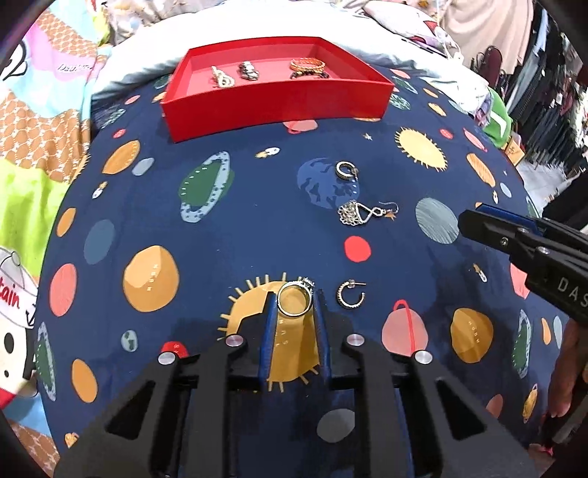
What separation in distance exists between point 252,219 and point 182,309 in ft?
0.257

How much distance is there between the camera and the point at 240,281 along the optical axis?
137 mm

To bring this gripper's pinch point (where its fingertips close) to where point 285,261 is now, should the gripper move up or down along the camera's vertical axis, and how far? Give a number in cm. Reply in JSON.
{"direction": "up", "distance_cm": 2.1}

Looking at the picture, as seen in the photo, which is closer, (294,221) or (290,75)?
(294,221)

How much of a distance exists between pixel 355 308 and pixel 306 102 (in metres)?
0.191

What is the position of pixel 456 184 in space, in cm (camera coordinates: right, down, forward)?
(17.5, -5.9, 19.4)

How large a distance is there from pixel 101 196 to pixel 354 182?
9.47 inches

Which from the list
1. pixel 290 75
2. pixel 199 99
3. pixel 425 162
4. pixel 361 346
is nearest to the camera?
pixel 361 346

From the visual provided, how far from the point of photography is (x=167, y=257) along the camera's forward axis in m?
0.139

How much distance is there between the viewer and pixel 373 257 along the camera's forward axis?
15.0 cm

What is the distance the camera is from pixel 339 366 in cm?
6.9

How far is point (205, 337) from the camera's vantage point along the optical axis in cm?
11.8

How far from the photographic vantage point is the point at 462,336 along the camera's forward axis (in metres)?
0.123

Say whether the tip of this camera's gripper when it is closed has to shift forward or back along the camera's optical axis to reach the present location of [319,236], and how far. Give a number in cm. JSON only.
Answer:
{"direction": "forward", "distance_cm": 2.5}

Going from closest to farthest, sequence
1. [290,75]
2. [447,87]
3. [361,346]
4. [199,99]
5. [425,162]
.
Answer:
[361,346], [199,99], [425,162], [290,75], [447,87]

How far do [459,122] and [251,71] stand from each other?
14.02 inches

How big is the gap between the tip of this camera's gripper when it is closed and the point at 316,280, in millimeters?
20

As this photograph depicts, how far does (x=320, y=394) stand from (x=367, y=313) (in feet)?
0.189

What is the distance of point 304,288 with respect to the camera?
136mm

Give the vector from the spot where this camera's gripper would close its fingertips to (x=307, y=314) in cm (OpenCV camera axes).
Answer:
(0.8, 1.0, 0.0)

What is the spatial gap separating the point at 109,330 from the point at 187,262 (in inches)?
3.19

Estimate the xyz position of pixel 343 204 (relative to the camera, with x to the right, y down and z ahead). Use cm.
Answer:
(3.7, -2.7, 16.9)

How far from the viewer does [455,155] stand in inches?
8.65

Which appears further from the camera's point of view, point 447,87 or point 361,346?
point 447,87

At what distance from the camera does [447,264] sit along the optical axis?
0.496ft

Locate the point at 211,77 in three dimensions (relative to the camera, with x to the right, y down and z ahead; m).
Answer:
(-0.130, -0.255, 0.271)

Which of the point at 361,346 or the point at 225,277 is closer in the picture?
the point at 361,346
